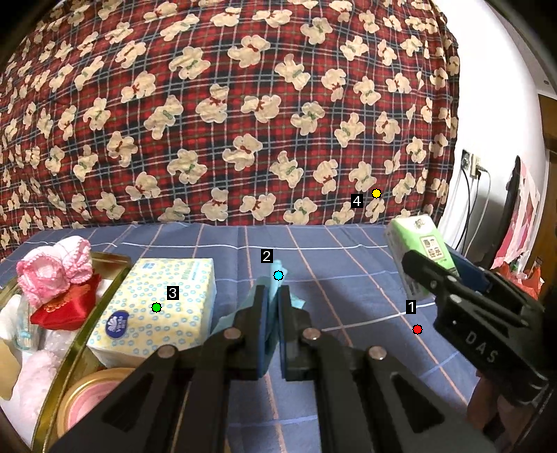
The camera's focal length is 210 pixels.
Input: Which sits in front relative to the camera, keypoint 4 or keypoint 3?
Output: Keypoint 3
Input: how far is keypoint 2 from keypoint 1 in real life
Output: Roughly 8.3 in
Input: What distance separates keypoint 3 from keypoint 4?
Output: Roughly 20.0 in
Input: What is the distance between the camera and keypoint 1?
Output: Roughly 7.8 in
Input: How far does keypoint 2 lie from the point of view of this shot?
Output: Roughly 4.8 in
